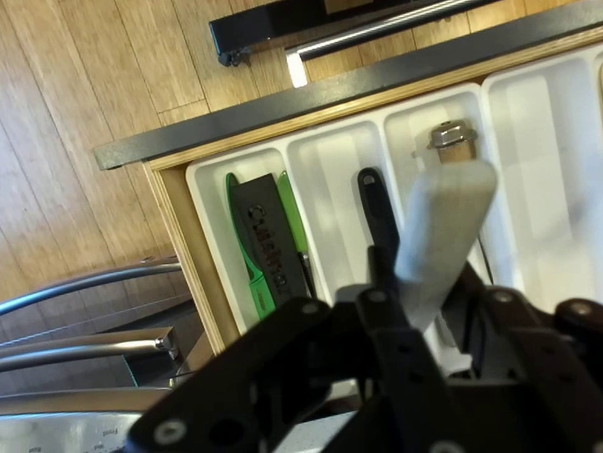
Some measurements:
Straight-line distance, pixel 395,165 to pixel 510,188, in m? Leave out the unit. 0.121
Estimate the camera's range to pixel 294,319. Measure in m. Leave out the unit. 0.115
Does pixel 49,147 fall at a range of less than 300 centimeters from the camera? yep
